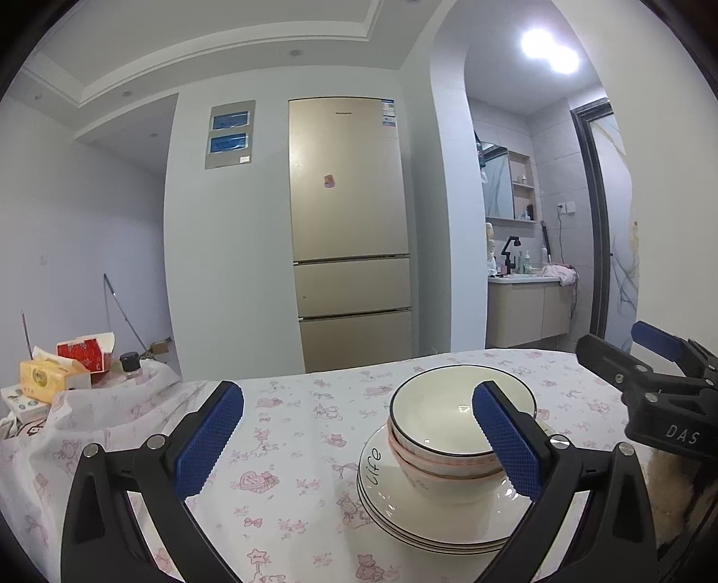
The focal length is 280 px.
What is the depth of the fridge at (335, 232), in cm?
125.0
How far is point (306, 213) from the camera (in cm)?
112.7
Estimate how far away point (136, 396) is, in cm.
31.3
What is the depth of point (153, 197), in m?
2.709
